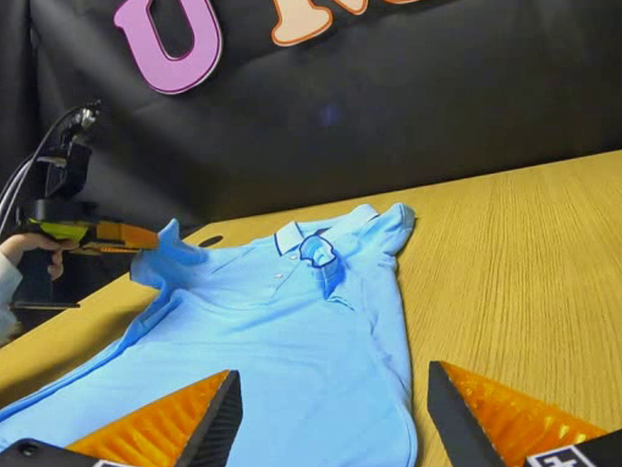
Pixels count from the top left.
depth from camera for point [254, 295]
I need it in cm. Answer in a sentence.
Answer:
Point [254, 295] appears at a camera distance of 46.4 centimeters.
Depth to point [570, 59], please. I need it in cm. Answer in a sentence.
Answer:
The z-distance from the camera to point [570, 59] is 43.9 centimeters.
From the camera's point of view, which is nearer: point [367, 127] or point [245, 148]? Answer in a sentence.
Answer:
Measured from the camera, the closer of point [367, 127] and point [245, 148] is point [367, 127].
point [589, 87] or point [543, 250] nearer to camera
Answer in a sentence.
Answer:
Between point [589, 87] and point [543, 250], the one more in the foreground is point [543, 250].
Checking: how far is point [440, 141] from my camera right now? I need it in cm. Answer in a sentence.
Answer:
The z-distance from the camera to point [440, 141] is 61.1 centimeters.
